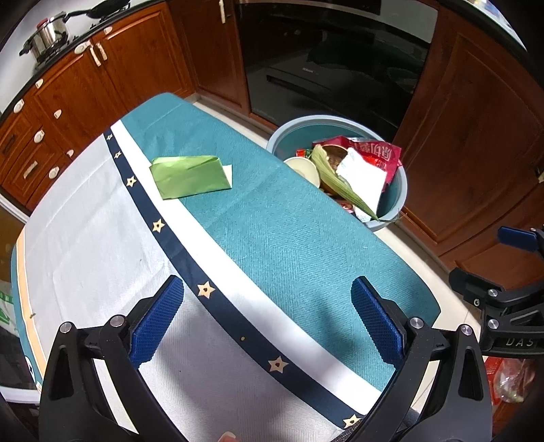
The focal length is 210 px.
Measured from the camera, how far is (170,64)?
32.13 inches

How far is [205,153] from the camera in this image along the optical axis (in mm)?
247

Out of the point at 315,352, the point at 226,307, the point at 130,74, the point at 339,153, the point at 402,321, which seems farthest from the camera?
the point at 130,74

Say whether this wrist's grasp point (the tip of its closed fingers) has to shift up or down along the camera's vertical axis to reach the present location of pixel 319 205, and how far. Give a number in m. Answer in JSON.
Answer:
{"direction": "up", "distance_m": 0.050}

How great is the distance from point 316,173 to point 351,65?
1.083 ft

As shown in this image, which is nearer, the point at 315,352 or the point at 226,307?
the point at 315,352

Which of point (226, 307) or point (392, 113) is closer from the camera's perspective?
point (226, 307)

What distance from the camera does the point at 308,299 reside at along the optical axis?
0.17m

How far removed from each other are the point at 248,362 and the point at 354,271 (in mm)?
123

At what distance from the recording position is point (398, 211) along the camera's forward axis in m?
0.26

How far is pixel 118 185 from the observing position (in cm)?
24.0

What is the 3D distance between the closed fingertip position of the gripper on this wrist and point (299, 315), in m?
0.06

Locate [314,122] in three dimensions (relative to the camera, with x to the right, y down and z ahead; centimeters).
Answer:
(9.2, -18.3, 35.5)

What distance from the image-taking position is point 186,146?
0.26m

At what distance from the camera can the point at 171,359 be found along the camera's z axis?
14.5 cm

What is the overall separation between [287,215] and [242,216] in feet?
0.14

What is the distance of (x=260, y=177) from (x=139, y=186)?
0.16 metres

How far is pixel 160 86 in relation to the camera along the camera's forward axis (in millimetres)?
878

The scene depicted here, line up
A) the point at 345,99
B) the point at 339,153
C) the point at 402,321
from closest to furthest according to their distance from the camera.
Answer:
the point at 402,321, the point at 339,153, the point at 345,99

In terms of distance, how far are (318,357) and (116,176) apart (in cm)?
33.8

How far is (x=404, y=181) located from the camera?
0.924 feet

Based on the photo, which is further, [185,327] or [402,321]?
[185,327]

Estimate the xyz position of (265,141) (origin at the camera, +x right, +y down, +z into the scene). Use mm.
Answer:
(0, -366, 927)

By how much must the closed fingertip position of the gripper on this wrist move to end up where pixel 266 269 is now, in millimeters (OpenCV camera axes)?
(1, 8, 50)

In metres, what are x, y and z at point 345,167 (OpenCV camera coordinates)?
(0.122, -0.082, 0.298)

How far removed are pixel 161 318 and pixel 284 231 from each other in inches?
5.35

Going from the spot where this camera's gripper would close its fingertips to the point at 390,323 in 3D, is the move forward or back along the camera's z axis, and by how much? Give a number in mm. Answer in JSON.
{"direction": "back", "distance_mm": 63}
